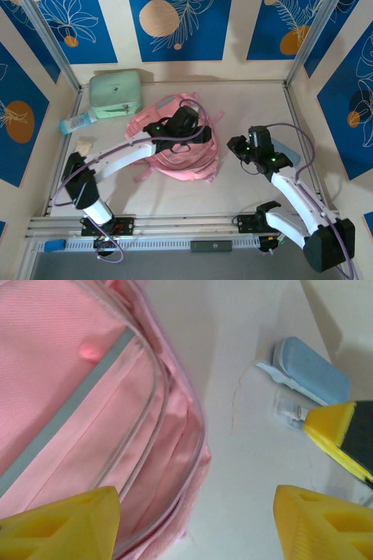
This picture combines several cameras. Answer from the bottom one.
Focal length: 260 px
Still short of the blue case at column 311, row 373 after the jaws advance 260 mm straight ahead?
Yes.
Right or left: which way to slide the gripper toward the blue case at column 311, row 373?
right
